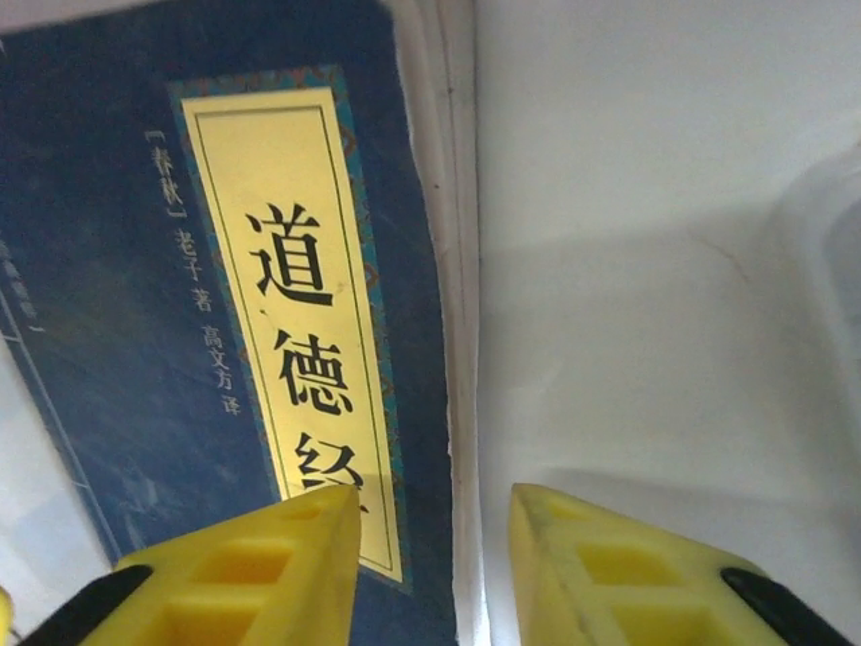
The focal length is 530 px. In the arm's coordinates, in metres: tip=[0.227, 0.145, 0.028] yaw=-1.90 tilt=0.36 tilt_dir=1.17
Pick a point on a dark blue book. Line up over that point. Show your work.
Dark blue book: pixel (222, 323)
Spot straight below the gripper: (448, 486)
Error right in the picture ≈ -0.048 m
Error up in the picture ≈ 0.026 m
Picture right, in the arm's axes = (cos(yaw), sin(yaw)) = (cos(-1.90), sin(-1.90)) = (-0.323, -0.946)
Picture up, in the arm's axes = (-sin(yaw), cos(yaw)) = (0.946, -0.323)
Move = error right × picture right + error up × picture up = -0.048 × (-0.323, -0.946) + 0.026 × (0.946, -0.323) = (0.040, 0.037) m
Target = tip + move = (0.227, 0.145) + (0.040, 0.037) = (0.267, 0.182) m
Length of the move = √(0.040² + 0.037²) = 0.054 m
Lined up before the move (within 0.02 m)? 0.054 ≥ 0.02, so no
